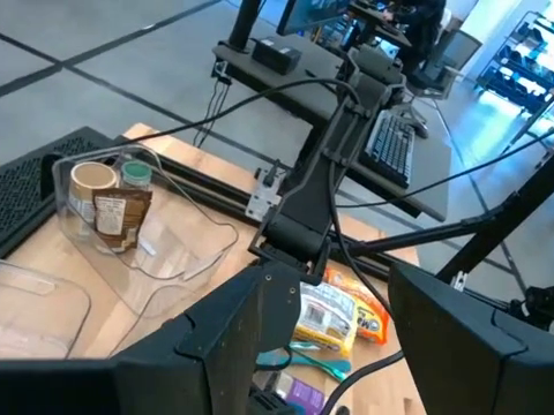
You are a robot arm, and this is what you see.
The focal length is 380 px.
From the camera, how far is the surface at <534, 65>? I'd estimate 4312 millimeters.
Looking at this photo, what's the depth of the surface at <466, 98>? Its depth is about 4929 millimeters.
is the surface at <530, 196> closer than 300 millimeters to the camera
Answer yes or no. no
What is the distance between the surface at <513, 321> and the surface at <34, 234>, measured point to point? Around 635 millimeters.
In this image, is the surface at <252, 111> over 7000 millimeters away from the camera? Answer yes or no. no
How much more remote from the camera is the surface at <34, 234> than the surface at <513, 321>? The surface at <34, 234> is farther by 491 millimeters.
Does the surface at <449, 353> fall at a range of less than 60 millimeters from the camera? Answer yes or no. no
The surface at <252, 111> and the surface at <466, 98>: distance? It's about 3425 millimeters.
